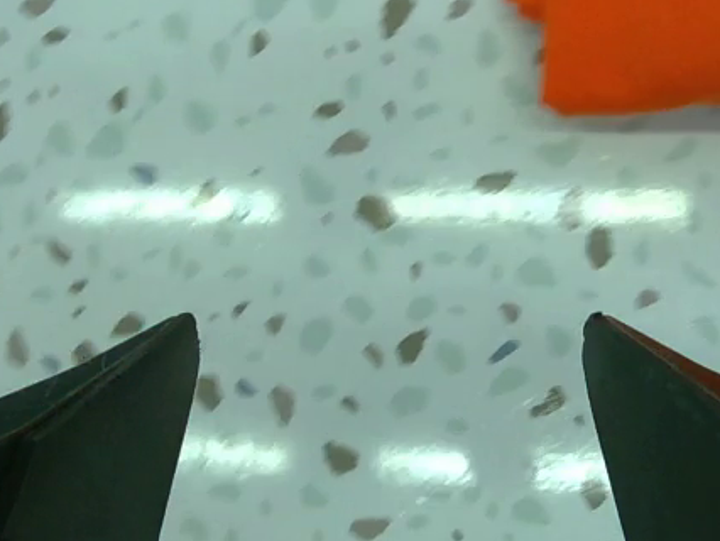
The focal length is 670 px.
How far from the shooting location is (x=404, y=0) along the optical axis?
0.34m

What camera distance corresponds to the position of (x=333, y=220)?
34.3 cm

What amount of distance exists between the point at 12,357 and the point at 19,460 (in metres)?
0.33

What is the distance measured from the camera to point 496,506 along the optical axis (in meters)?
0.33

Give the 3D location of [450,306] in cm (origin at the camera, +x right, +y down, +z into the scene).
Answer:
(4.6, 1.8, 33.4)

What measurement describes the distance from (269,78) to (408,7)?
0.263ft

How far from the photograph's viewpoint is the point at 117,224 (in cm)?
36.2

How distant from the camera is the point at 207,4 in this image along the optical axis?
35.2cm

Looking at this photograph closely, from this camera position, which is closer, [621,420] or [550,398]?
[621,420]

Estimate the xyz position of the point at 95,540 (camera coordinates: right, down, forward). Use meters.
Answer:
(-0.040, 0.040, 0.102)

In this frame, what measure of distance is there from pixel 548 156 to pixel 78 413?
0.28 metres

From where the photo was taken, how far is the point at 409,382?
1.111 feet

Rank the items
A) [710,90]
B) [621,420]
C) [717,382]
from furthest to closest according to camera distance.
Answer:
[710,90] → [621,420] → [717,382]

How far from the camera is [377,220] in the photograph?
1.113 feet

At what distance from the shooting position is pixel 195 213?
0.35 metres

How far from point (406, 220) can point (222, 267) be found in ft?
0.33

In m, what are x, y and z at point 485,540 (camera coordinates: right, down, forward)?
(0.064, 0.136, 0.334)

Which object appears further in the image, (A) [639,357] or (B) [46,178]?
(B) [46,178]

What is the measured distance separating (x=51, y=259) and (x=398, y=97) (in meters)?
0.21

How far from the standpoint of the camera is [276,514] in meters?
0.35

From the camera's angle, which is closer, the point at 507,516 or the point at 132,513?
the point at 132,513

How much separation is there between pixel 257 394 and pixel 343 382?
0.152ft

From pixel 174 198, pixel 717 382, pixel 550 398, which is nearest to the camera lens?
pixel 717 382
